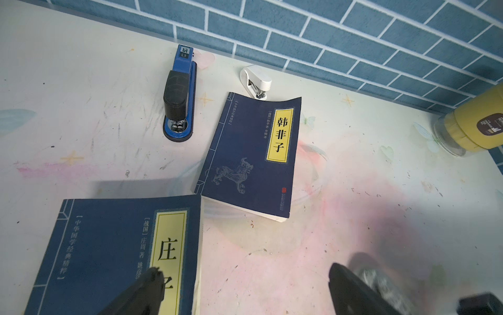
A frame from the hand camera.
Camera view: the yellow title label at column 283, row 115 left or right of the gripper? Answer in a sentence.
The side of the gripper that the yellow title label at column 283, row 115 is on is the right.

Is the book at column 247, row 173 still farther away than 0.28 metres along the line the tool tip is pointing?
No

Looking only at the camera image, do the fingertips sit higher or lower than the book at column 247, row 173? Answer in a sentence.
In the camera image, the fingertips appear lower than the book at column 247, row 173.

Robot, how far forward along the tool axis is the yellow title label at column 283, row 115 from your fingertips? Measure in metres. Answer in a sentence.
The along-axis distance from the fingertips to the yellow title label at column 283, row 115 works out to 0.231 metres.

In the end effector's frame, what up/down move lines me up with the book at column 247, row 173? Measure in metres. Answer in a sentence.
The up/down move of the end effector in its own frame that lines it up with the book at column 247, row 173 is 0.034 metres down.

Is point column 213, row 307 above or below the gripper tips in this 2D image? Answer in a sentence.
In the 2D image, point column 213, row 307 is below the gripper tips.

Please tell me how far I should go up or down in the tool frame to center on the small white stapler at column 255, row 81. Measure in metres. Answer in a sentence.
The up/down offset of the small white stapler at column 255, row 81 from the tool axis, in the end effector's frame, is 0.075 metres up.

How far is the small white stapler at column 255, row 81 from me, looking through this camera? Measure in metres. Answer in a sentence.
From the viewpoint of this photo, the small white stapler at column 255, row 81 is 0.303 metres away.

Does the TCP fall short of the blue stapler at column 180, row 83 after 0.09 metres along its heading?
Yes

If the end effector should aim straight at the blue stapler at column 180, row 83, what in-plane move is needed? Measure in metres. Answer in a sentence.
Getting the TCP in line with the blue stapler at column 180, row 83 takes 0.084 metres to the left and 0.076 metres up.

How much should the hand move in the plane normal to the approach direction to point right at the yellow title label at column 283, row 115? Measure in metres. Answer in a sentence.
In the tool frame, pointing the fingers straight at the yellow title label at column 283, row 115 calls for a shift of 0.062 metres to the right and 0.029 metres up.

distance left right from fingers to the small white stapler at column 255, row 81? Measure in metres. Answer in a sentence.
The TCP must translate sideways to align with the small white stapler at column 255, row 81, by 0.017 metres to the right.

